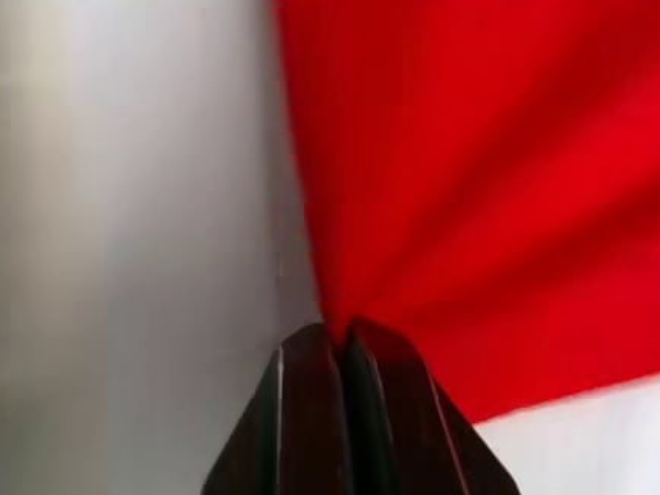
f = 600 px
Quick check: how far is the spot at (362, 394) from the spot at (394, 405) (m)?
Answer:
About 0.006 metres
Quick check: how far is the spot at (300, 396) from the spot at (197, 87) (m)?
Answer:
About 0.065 metres
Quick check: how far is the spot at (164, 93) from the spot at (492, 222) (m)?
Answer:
About 0.062 metres
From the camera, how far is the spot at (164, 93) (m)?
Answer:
About 0.109 metres
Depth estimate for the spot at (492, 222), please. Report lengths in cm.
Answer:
About 9.9 centimetres
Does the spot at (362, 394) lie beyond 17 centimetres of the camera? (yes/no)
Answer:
No
